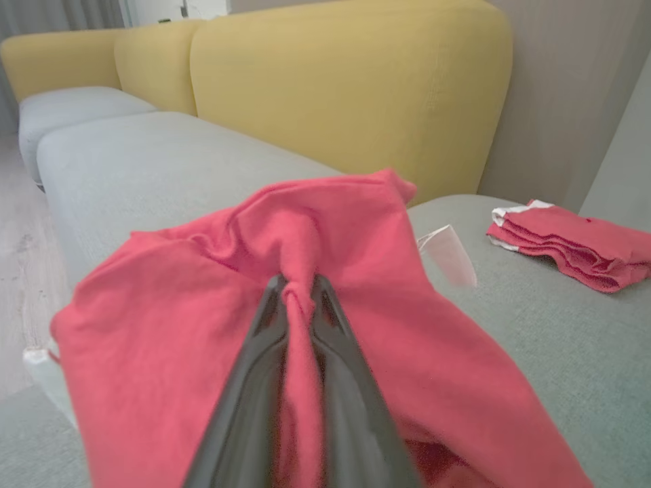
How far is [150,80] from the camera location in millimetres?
1629

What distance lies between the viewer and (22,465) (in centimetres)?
18.9

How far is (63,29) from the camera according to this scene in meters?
2.374

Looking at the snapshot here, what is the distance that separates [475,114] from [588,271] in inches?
17.82

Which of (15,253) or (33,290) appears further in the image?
(15,253)

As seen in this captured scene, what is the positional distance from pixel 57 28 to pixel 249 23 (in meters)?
2.473

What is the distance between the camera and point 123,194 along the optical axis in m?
0.593

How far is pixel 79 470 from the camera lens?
0.188 meters

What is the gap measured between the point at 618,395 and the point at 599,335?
2.67 inches

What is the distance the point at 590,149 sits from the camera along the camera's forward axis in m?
0.781

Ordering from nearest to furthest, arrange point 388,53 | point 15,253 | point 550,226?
point 550,226
point 388,53
point 15,253

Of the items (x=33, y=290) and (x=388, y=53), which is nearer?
(x=388, y=53)

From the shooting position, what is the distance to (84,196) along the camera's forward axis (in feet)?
2.009

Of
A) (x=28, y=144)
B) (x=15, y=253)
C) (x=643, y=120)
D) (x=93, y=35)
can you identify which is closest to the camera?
(x=643, y=120)

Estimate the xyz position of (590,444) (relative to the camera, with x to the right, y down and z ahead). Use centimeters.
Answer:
(18.4, 13.9, 22.9)

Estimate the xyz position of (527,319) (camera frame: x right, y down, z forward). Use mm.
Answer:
(193, 73, 327)

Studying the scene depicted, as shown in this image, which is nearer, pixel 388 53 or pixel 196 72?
pixel 388 53

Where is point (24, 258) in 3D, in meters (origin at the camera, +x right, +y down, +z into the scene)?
(-0.996, 0.046, 0.991)

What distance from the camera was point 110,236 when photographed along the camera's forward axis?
1.608 ft

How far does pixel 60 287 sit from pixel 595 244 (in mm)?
1187

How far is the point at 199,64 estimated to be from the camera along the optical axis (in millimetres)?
1246

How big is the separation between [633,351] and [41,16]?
357.3 centimetres

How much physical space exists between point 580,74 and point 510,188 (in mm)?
266
